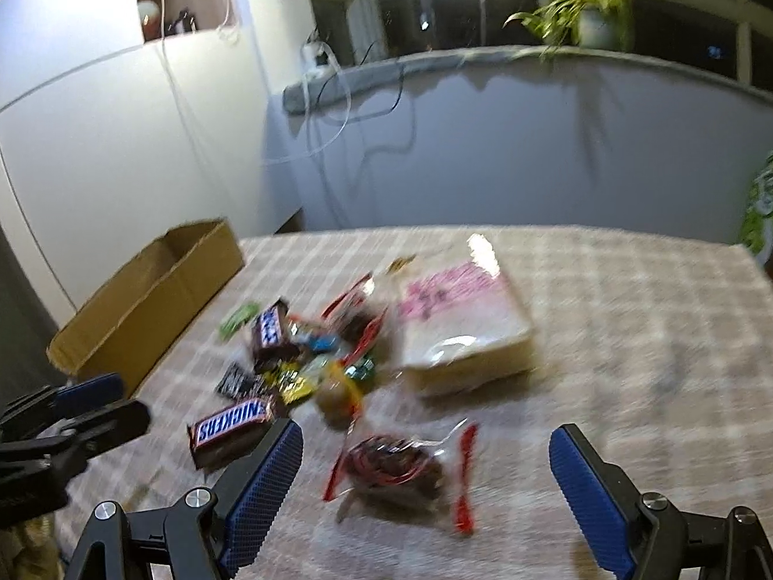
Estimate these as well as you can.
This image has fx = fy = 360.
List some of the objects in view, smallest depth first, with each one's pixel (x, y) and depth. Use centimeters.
1. red clear candy packet: [392, 466], 15.3 cm
2. Snickers bar: [225, 436], 19.4 cm
3. square plastic-wrapped package: [463, 326], 21.6 cm
4. yellow wrapped candy: [293, 387], 23.7 cm
5. green wrapped candy: [363, 372], 23.8 cm
6. black candy wrapper: [237, 384], 24.2 cm
7. Snickers bar: [271, 344], 24.9 cm
8. brown cardboard box: [131, 322], 25.1 cm
9. green wrapped candy: [249, 310], 31.9 cm
10. white power adapter: [311, 51], 72.1 cm

